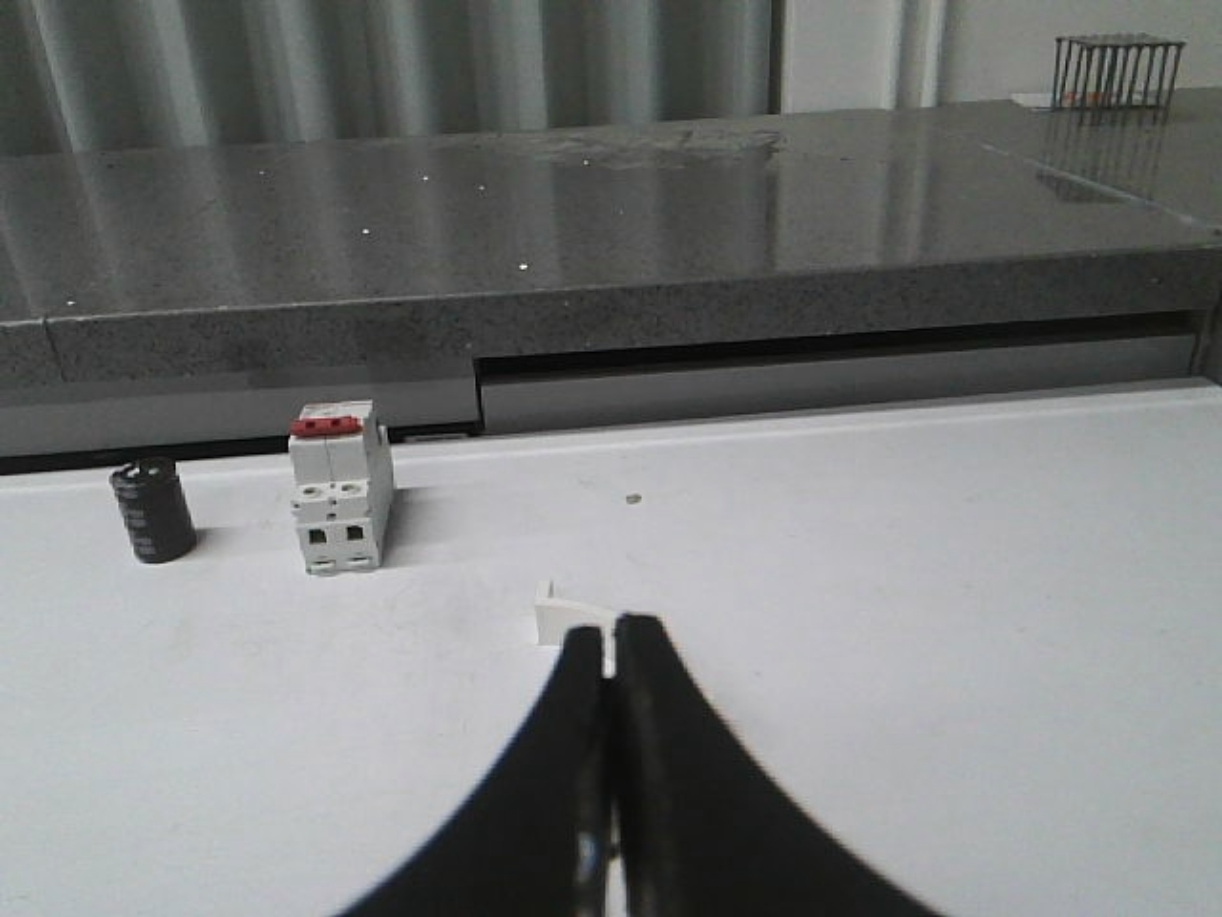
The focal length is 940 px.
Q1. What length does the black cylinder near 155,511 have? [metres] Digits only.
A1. 0.052

